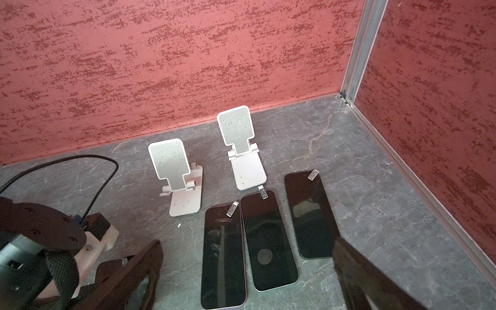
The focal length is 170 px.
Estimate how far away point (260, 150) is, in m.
0.432
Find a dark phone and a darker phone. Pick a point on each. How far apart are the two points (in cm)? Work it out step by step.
Dark phone: at (274, 270), depth ≈ 27.2 cm
Darker phone: at (223, 265), depth ≈ 28.6 cm
Offset in the image plane ≈ 8.2 cm
Depth offset = 28.6 − 27.2 = 1.4 cm
Distance = √(offset in the image plane² + depth offset²) = √(8.2² + 1.4²) = 8.3 cm
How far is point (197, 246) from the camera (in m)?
0.318
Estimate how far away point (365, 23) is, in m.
0.411
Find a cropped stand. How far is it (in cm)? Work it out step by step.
Pixel: (183, 175)
Opposite edges: (170, 139), (188, 213)
Size in the image = √((188 − 170)² + (213 − 139)²) = 76 px
Real size ≈ 14.5 cm
Distance = focal length × real size ÷ size in the image = 170 × 14.5 ÷ 76 = 32.4 cm
